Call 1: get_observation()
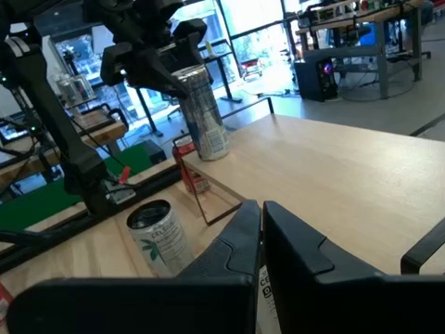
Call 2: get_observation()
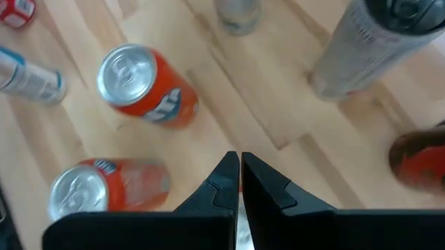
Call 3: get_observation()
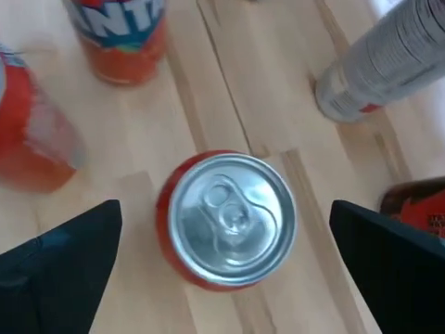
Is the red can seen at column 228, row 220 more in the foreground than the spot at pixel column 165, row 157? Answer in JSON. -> {"answer": true}
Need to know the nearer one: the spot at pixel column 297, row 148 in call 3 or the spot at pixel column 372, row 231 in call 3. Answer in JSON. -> {"answer": "spot at pixel column 372, row 231 in call 3"}
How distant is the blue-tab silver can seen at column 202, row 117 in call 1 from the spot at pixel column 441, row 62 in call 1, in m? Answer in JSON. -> {"answer_m": 4.17}
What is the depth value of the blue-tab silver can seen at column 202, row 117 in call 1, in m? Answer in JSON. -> {"answer_m": 0.43}
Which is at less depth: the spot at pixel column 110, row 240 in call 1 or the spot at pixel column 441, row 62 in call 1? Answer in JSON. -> {"answer": "spot at pixel column 110, row 240 in call 1"}
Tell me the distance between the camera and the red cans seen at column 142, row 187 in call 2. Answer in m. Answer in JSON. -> {"answer_m": 0.23}
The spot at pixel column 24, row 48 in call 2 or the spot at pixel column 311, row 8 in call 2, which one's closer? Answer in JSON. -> {"answer": "spot at pixel column 311, row 8 in call 2"}
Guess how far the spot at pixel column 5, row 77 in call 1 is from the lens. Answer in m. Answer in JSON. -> {"answer_m": 0.60}
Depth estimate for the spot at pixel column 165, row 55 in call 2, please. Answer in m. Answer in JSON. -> {"answer_m": 0.33}
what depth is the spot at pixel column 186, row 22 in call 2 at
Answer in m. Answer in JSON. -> {"answer_m": 0.33}
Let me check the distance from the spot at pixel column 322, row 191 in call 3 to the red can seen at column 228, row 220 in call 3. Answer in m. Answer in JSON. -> {"answer_m": 0.17}
